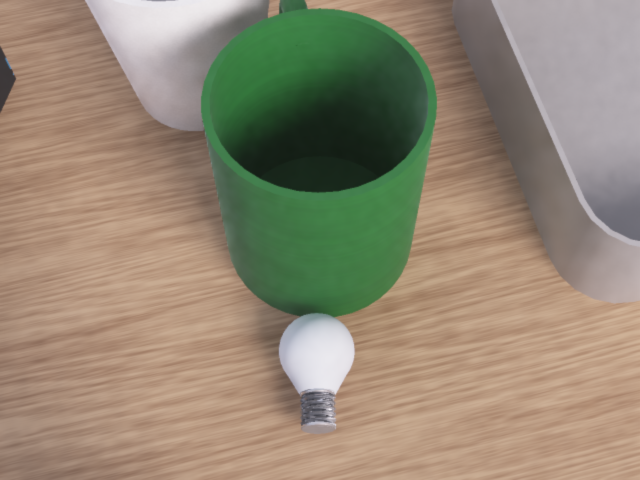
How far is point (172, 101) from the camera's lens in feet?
1.305

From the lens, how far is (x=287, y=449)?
35.3 centimetres

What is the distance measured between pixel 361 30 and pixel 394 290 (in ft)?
0.373

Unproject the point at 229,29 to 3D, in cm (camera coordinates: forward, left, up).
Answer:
(35.7, 3.6, 8.4)

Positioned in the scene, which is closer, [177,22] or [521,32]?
[177,22]

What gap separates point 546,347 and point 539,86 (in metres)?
0.132

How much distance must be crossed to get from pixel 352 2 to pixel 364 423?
220 millimetres

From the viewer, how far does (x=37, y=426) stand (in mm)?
357

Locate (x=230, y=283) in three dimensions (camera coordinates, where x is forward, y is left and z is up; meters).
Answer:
(0.386, 0.038, -0.019)

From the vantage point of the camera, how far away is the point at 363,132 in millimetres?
386

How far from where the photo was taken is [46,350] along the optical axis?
37.2 centimetres

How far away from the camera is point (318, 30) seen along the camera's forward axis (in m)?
0.336

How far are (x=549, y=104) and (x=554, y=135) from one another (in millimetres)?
70

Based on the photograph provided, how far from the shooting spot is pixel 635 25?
1.472ft

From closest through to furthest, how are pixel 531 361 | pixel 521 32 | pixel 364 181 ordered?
1. pixel 531 361
2. pixel 364 181
3. pixel 521 32

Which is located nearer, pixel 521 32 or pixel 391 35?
pixel 391 35

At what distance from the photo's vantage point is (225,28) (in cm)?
35.5

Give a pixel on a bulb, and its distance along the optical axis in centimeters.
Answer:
(317, 366), 34.2 centimeters
